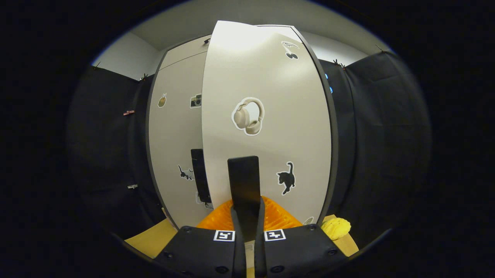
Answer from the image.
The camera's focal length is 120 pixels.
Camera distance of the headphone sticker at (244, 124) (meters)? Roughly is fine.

0.13

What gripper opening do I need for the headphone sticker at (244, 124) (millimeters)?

35

